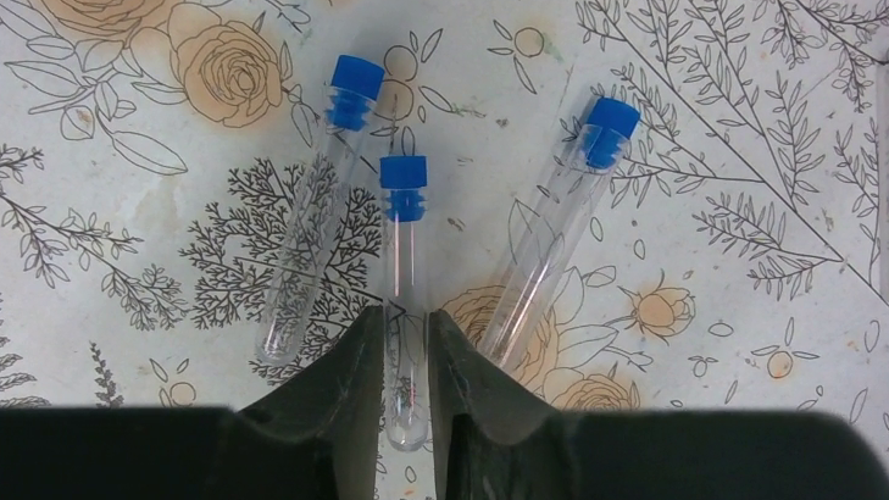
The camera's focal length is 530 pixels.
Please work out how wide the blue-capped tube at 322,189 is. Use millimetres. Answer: 14 mm.
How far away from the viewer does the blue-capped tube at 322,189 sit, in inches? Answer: 5.8 in.
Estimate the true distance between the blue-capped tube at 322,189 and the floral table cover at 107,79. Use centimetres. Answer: 6.2 cm.
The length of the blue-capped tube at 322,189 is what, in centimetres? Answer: 8.8 cm.
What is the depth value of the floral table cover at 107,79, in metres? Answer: 0.136 m.
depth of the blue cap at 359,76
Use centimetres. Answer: 13.5 cm.
